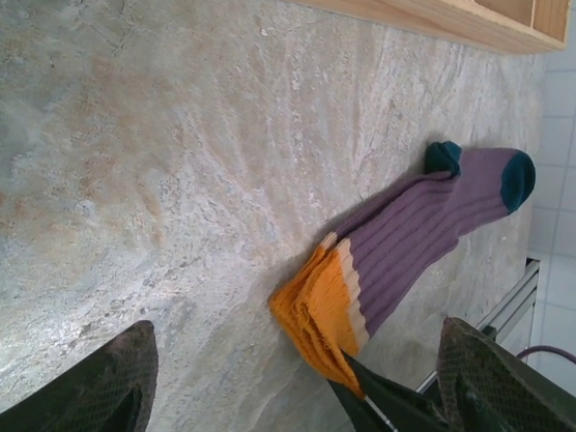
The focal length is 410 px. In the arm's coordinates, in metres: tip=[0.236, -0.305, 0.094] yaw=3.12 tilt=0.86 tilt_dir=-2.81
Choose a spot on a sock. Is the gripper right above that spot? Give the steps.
Sock: pixel (364, 267)
Going straight down, the gripper lands at: (129, 258)
Offset right in the picture: about 0.141 m
Offset up in the picture: about -0.042 m
Picture right, in the arm's axes = (cos(yaw), sin(yaw)) = (cos(3.12), sin(3.12)) = (-1.000, 0.022)
Picture up, in the arm's axes = (-sin(yaw), cos(yaw)) = (-0.022, -1.000)
Move = offset right * picture right + offset up * picture up = 0.141 * (-1.000, 0.022) + (-0.042) * (-0.022, -1.000) = (-0.140, 0.045) m
Goal = tip + move = (0.236, -0.305) + (-0.140, 0.045) = (0.096, -0.260) m
Length of the move = sqrt((-0.140)^2 + 0.045^2) = 0.147 m
Lined up (within 0.02 m)? 0.147 >= 0.02, so no
